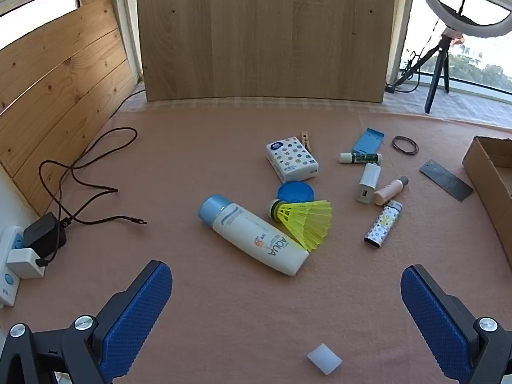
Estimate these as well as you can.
For the lighter to end up horizontally centred in the image, which way sideways does it need to move?
left
Work out the camera-relative left/right, up/down and forward/back move that takes the yellow shuttlecock @ (306, 221) to the spot where the lighter @ (382, 223) is. Give it in m. No need to be exact.
right by 0.10 m, then down by 0.01 m, then forward by 0.03 m
Measured from the camera's view, what's the offset of the lighter @ (382, 223) from the sunscreen bottle @ (251, 233) in left/right, up/down and forward/back? Give it in m. No need to be exact.
right by 0.17 m, then up by 0.00 m, then forward by 0.03 m
Is the sunscreen bottle small enough across to fit between gripper fingers set to 0.097 m? Reply YES or NO.
YES
